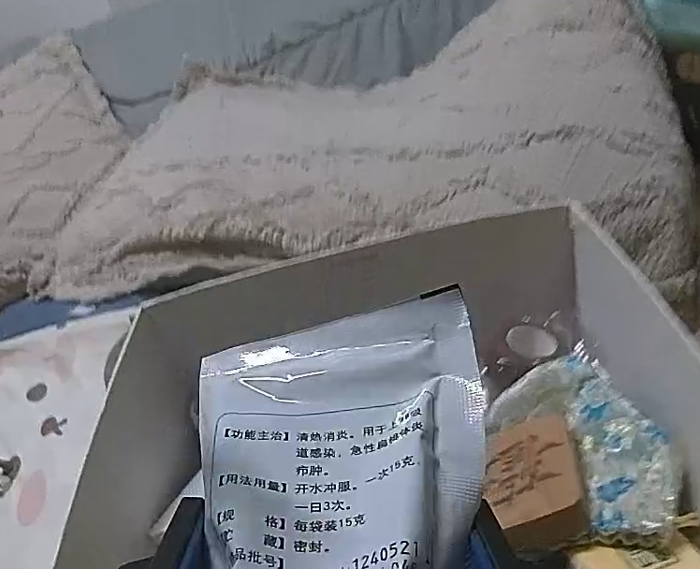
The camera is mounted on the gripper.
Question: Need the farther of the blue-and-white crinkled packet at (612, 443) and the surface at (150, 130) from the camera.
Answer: The surface at (150, 130).

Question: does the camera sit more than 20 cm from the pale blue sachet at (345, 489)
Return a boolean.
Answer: False

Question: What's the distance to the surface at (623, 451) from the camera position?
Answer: 22.4 cm.

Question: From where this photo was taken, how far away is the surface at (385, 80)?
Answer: 79.2 cm.

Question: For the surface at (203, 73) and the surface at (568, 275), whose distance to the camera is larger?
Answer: The surface at (203, 73).

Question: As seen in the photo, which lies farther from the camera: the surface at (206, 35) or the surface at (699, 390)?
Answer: The surface at (206, 35).

